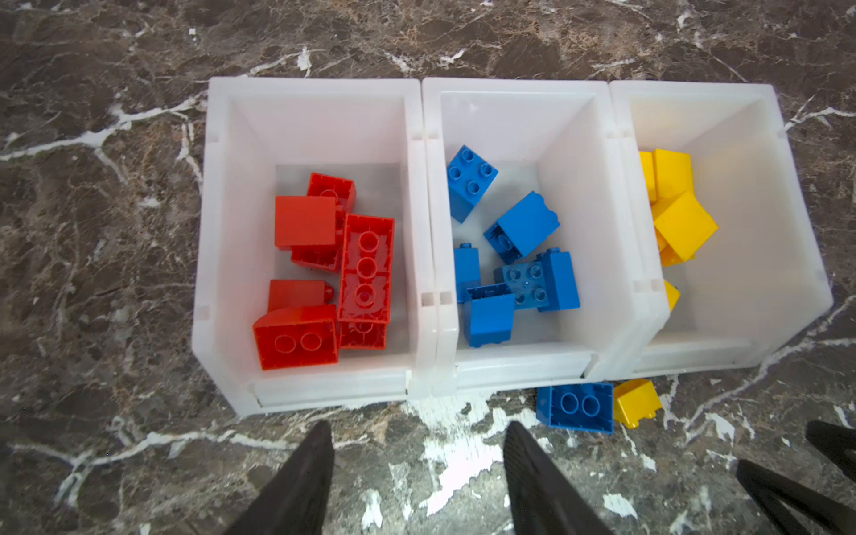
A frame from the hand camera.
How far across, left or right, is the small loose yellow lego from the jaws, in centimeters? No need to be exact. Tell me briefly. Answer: Probably 16 centimeters right.
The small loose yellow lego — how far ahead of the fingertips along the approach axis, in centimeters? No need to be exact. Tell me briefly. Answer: Around 9 centimeters forward.
